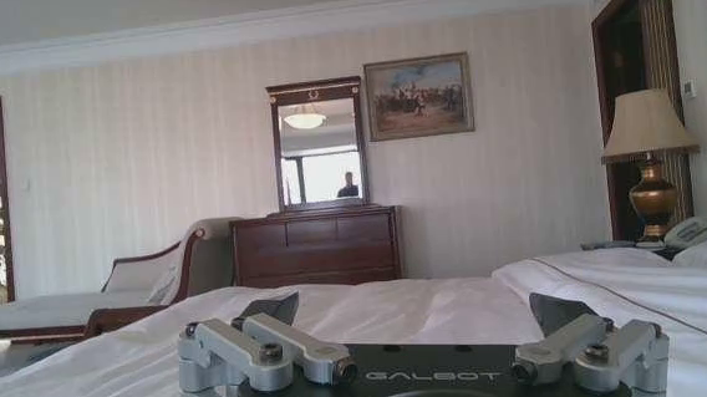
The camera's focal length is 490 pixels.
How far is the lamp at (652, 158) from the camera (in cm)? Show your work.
Actual size ~ 57.0 cm
Opposite edges: (623, 95), (674, 206)
Size in pixels = sqrt((674 - 623)**2 + (206 - 95)**2) = 122 px
Distance from the camera = focal length * actual size / size in pixels = 490 * 57.0 / 122 = 228.9 cm
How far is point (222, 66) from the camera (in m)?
3.83
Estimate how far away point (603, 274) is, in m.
1.07
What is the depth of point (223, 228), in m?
3.25
